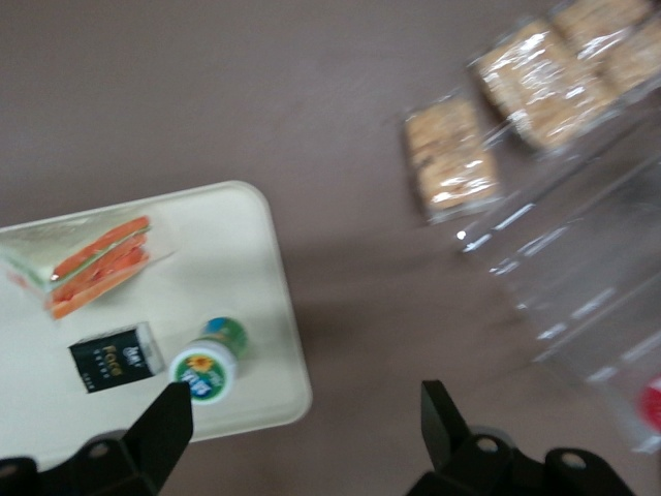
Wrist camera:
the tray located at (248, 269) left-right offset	Left: 8 centimetres
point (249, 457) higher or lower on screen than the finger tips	Lower
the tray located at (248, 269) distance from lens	41 centimetres
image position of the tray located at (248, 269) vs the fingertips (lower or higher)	Higher
